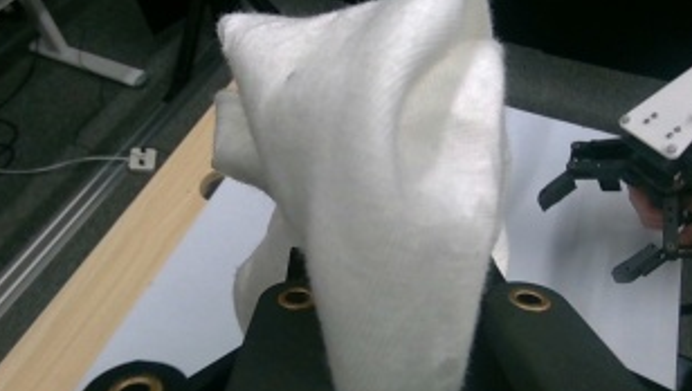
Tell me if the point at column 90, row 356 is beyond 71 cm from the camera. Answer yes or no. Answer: No.
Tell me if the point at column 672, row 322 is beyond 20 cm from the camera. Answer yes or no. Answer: Yes.
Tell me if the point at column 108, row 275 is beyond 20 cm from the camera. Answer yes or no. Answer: Yes.
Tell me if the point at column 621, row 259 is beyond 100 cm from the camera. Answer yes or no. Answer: No.
